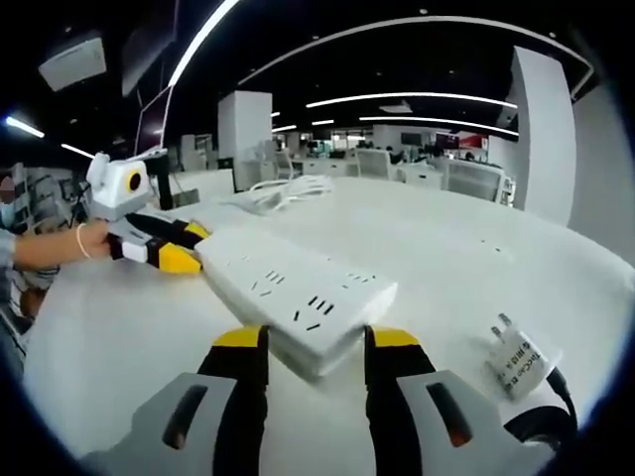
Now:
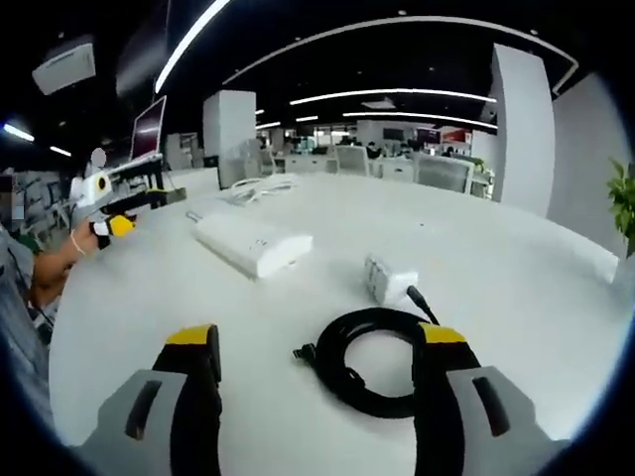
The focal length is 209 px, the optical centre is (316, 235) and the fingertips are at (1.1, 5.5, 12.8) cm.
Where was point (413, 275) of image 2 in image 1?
[560, 355]
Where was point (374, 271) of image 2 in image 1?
[525, 356]
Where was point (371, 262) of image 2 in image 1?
[522, 342]
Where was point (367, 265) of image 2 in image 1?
[512, 345]
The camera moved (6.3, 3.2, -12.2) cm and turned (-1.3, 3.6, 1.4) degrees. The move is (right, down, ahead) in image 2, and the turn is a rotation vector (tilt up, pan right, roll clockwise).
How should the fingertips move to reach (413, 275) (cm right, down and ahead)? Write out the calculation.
Match in image 1: (560, 355)
Lens distortion: too large to triangulate
Estimated depth ≈ 16.9 cm
Right of the camera ≈ 8.6 cm
Down from the camera ≈ 3.5 cm
From the fingertips = (right, down, depth) - fingertips = (8.6, 3.5, 16.9) - (1.1, 5.5, 12.8) = (7.5, -2.0, 4.1) cm
Would closing now pinch that exact spot? no
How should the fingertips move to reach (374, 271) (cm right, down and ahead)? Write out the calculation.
Match in image 1: (525, 356)
Lens distortion: too large to triangulate
Estimated depth ≈ 18.7 cm
Right of the camera ≈ 5.4 cm
Down from the camera ≈ 3.3 cm
From the fingertips = (right, down, depth) - fingertips = (5.4, 3.3, 18.7) - (1.1, 5.5, 12.8) = (4.3, -2.2, 5.9) cm
Would closing now pinch that exact spot? no
